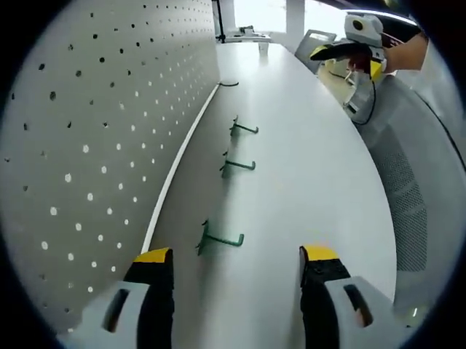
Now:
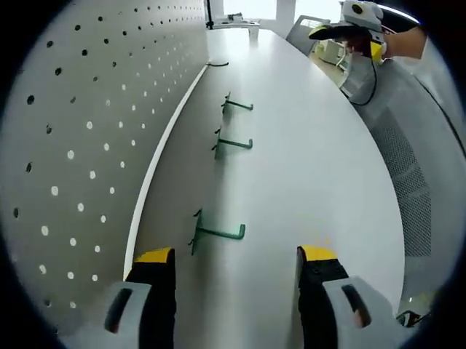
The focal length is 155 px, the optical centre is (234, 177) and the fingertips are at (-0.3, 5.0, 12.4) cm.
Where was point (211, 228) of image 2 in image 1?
[216, 236]
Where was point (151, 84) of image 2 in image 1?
[167, 108]
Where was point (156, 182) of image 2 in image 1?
[168, 201]
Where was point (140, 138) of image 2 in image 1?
[158, 157]
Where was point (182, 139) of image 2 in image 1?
[193, 162]
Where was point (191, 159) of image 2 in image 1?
[201, 178]
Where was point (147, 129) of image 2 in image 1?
[164, 150]
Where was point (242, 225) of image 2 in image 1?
[241, 234]
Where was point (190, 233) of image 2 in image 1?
[198, 238]
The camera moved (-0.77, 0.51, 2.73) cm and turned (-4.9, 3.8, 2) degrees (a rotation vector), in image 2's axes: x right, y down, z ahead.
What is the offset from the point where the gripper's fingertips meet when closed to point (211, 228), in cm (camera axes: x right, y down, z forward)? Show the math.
Same point in image 1: (216, 236)
Lens distortion: small
Without the rotation = (216, 236) rotated by (4.9, -3.8, -2) degrees = (208, 222)
Parallax in y = 222 − 228 = -6 px, too small to triangulate
Depth by eye ≈ 13.4 cm
Right of the camera ≈ -2.1 cm
Down from the camera ≈ 4.6 cm
From the fingertips = (right, down, depth) − fingertips = (-2.1, 4.6, 13.4) − (-0.3, 5.0, 12.4) = (-1.8, -0.4, 1.0) cm
If I closed now, would that point be between the fingertips? maybe
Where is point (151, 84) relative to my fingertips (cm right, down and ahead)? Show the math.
Same point in image 1: (167, 108)
Lens distortion: too large to triangulate
Depth by eye ≈ 13.3 cm
Right of the camera ≈ -9.5 cm
Down from the camera ≈ -10.6 cm
From the fingertips = (right, down, depth) − fingertips = (-9.5, -10.6, 13.3) − (-0.3, 5.0, 12.4) = (-9.2, -15.6, 0.9) cm
If I closed now, would that point be between the fingertips? no
